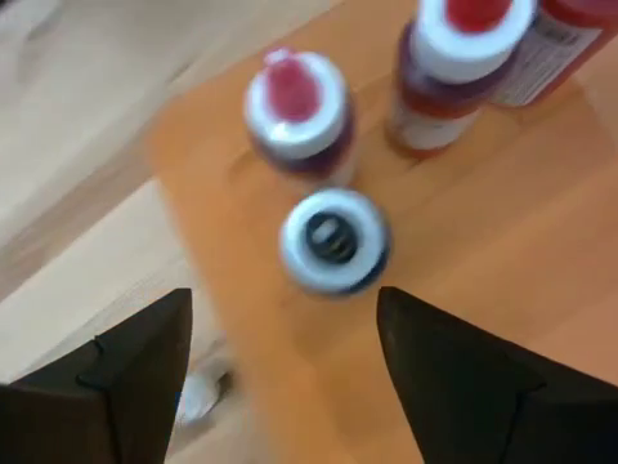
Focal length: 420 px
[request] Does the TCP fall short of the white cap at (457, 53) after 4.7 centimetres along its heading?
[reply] Nope.
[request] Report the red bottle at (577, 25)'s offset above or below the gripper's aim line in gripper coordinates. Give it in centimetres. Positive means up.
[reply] 7.3
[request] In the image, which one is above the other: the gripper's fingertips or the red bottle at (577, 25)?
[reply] The red bottle at (577, 25).
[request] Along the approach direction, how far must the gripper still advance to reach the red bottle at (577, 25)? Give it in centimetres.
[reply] 4.3
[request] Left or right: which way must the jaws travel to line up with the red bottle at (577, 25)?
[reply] right
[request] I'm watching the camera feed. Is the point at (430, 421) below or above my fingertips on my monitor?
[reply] Below.
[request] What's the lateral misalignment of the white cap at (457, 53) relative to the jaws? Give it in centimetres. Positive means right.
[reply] 4.4
